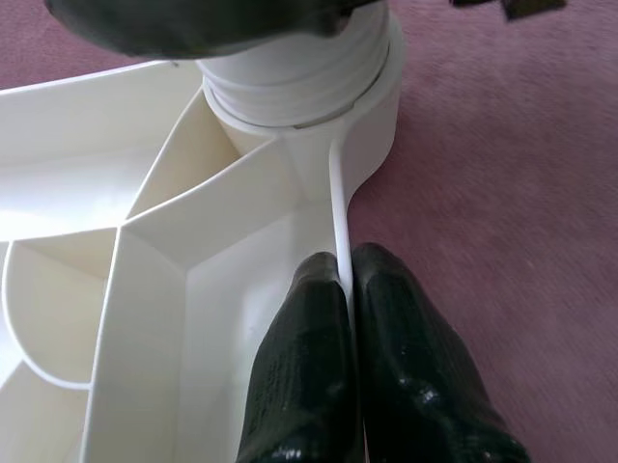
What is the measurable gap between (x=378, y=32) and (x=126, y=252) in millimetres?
99

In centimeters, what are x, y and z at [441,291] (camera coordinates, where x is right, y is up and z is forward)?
(4.3, -1.9, 13.0)

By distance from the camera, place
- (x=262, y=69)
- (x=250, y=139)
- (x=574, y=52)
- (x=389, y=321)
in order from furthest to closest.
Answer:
(x=574, y=52) → (x=250, y=139) → (x=262, y=69) → (x=389, y=321)

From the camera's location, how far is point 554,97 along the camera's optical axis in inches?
5.79

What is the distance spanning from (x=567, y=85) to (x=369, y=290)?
0.13 meters

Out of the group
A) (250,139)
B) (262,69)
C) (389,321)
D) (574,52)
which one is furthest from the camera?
(574,52)

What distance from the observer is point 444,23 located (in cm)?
17.3

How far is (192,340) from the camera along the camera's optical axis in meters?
0.14

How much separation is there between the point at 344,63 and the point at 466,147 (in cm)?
7.2

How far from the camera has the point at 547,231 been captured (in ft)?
0.42

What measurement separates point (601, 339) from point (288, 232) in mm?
103

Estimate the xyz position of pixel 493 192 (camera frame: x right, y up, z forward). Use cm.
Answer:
(6.4, 1.4, 13.9)

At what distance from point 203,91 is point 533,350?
0.13 m

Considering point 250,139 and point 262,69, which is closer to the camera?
point 262,69

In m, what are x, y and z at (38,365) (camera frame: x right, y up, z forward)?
(-0.086, -0.042, 0.125)

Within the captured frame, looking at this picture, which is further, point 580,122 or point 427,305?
point 580,122

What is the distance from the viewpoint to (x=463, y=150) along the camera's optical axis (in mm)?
147

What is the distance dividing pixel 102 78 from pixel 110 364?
0.384 feet

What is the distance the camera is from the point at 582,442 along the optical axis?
0.10m

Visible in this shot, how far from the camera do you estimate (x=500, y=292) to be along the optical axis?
12.5cm

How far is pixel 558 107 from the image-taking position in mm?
145

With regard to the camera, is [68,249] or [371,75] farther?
[68,249]

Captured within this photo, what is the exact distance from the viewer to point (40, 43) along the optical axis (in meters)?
0.25
